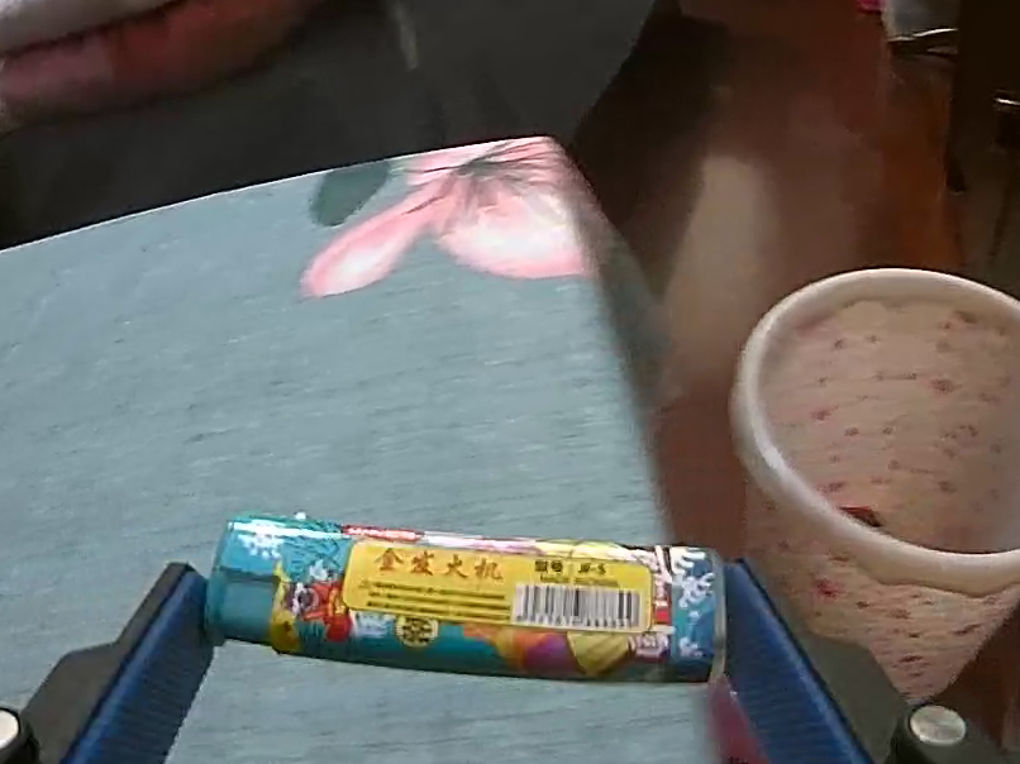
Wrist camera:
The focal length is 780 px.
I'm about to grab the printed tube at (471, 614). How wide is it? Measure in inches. 0.8 in
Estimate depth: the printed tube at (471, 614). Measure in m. 0.106 m
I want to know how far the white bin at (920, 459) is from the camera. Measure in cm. 48.9 cm
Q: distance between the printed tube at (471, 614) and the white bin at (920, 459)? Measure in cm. 50.4 cm
